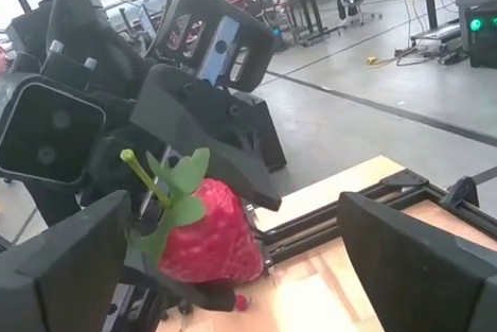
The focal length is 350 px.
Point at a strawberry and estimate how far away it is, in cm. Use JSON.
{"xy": [200, 245], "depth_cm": 9.5}
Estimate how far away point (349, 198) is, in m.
0.102
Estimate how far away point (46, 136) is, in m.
0.158
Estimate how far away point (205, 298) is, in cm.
10.5
